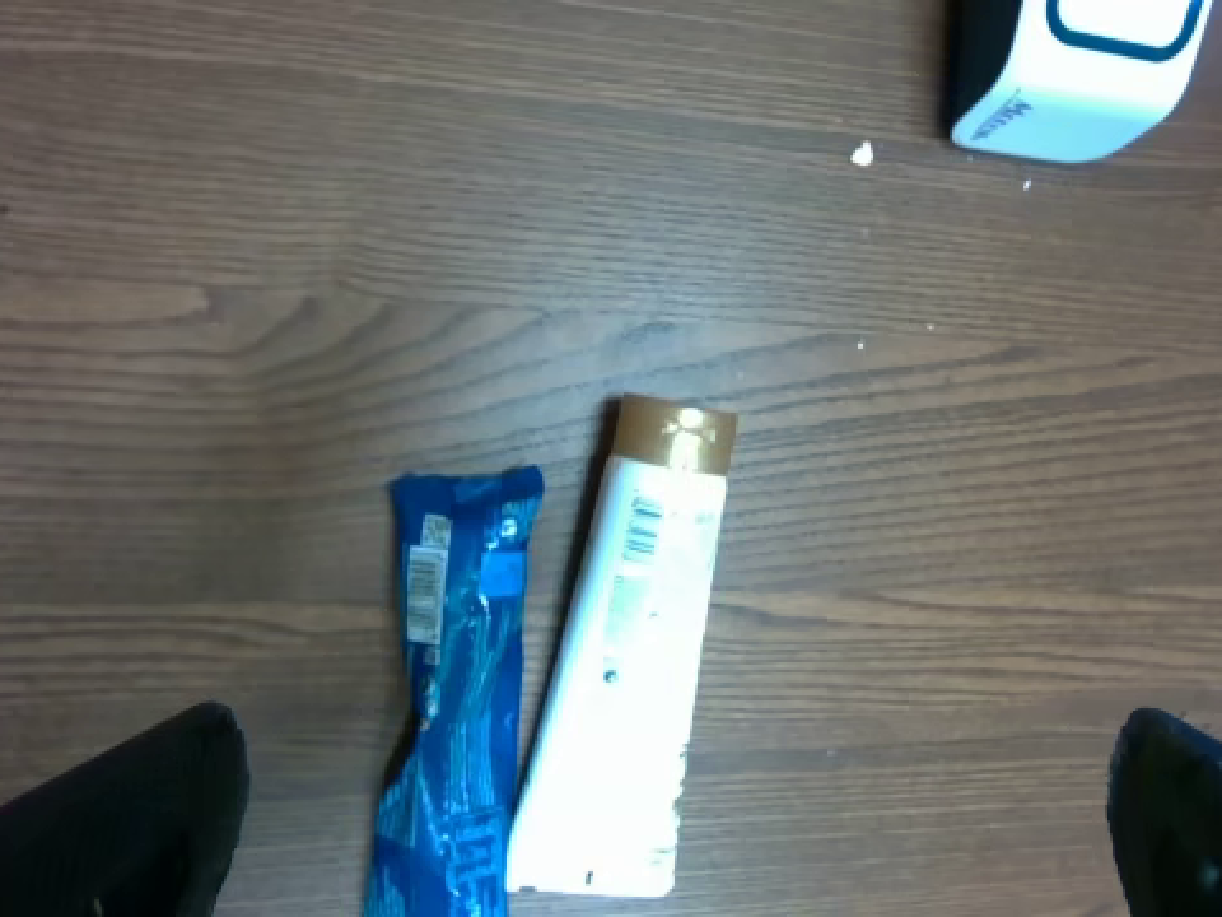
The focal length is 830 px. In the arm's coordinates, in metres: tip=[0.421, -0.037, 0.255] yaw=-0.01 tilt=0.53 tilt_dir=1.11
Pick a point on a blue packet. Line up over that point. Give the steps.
Blue packet: pixel (464, 518)
Going straight down, the gripper lands at: (516, 554)
Gap right in the image ≈ -0.019 m
Gap up in the image ≈ 0.014 m
Image right, in the arm's axes = (cos(yaw), sin(yaw)) = (cos(-0.01), sin(-0.01)) = (1.000, -0.010)
Image up, in the arm's axes = (-sin(yaw), cos(yaw)) = (0.010, 1.000)
Move = gap right × image right + gap up × image up = -0.019 × (1.000, -0.010) + 0.014 × (0.010, 1.000) = (-0.019, 0.014) m
Goal = tip + move = (0.421, -0.037) + (-0.019, 0.014) = (0.402, -0.023) m
Length of the move = √((-0.019)² + 0.014²) = 0.024 m
Lined up already (within 0.02 m)? 0.024 ≥ 0.02, so no
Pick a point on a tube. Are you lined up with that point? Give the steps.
Tube: pixel (594, 829)
Going straight down, the gripper lands at: (516, 554)
Gap right in the image ≈ 0.035 m
Gap up in the image ≈ -0.116 m
Image right, in the arm's axes = (cos(yaw), sin(yaw)) = (cos(-0.01), sin(-0.01)) = (1.000, -0.010)
Image up, in the arm's axes = (-sin(yaw), cos(yaw)) = (0.010, 1.000)
Move = gap right × image right + gap up × image up = 0.035 × (1.000, -0.010) + (-0.116) × (0.010, 1.000) = (0.034, -0.116) m
Goal = tip + move = (0.421, -0.037) + (0.034, -0.116) = (0.455, -0.153) m
Length of the move = √(0.034² + (-0.116)²) = 0.121 m
Lined up (within 0.02 m)? 0.121 ≥ 0.02, so no
